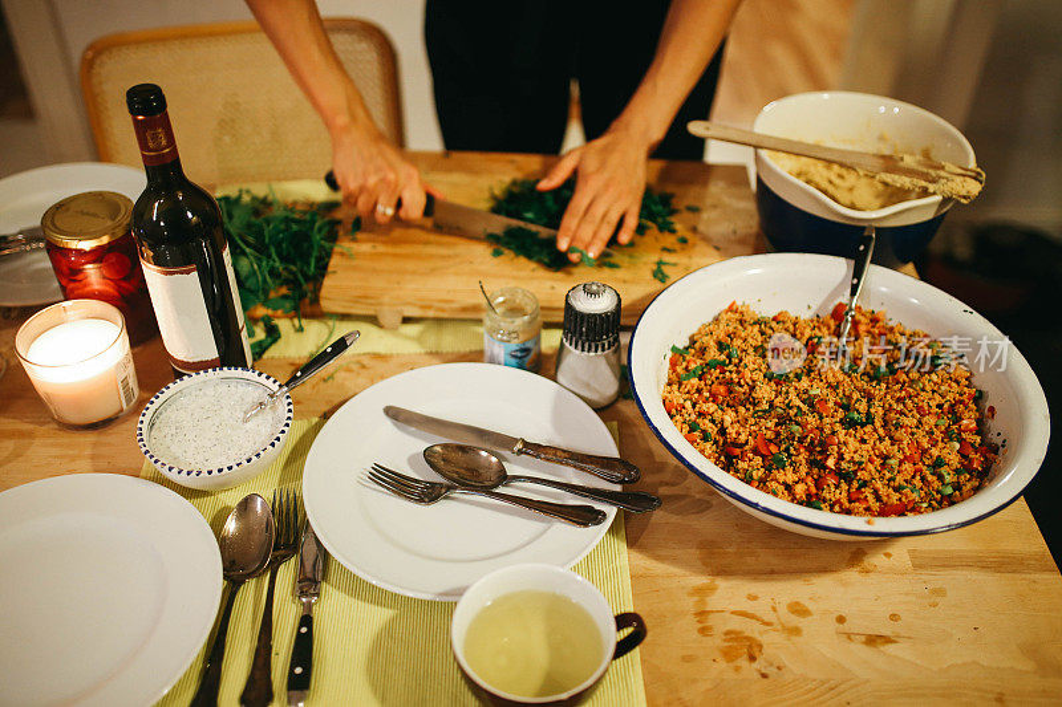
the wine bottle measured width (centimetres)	7.3
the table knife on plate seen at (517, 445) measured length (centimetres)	23.0
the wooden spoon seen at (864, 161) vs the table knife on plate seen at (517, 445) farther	wooden spoon
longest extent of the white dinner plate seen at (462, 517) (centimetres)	26.4
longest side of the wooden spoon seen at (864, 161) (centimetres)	31.3
